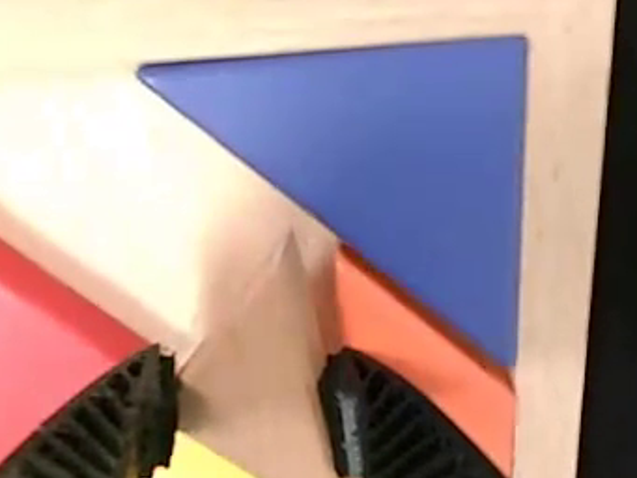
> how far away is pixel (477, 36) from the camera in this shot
approximately 10.9 cm
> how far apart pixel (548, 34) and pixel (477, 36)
approximately 0.9 cm
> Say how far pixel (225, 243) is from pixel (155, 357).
approximately 2.0 cm
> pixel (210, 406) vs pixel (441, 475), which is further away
pixel (210, 406)
